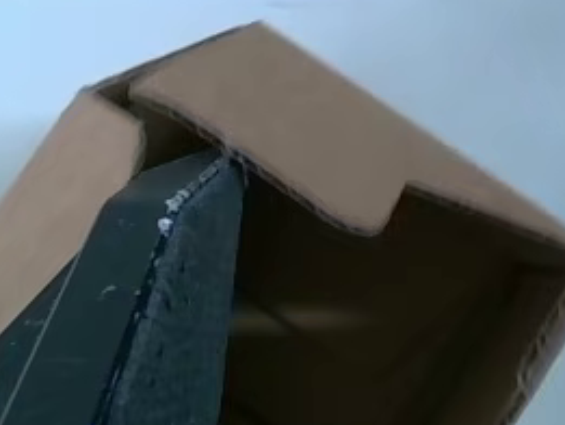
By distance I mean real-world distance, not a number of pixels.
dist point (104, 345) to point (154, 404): 0.8 cm
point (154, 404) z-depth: 6.9 cm
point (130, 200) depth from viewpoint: 7.7 cm
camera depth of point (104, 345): 6.5 cm
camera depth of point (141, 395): 6.7 cm
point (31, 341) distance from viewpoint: 6.7 cm
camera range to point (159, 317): 6.9 cm
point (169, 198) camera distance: 7.7 cm
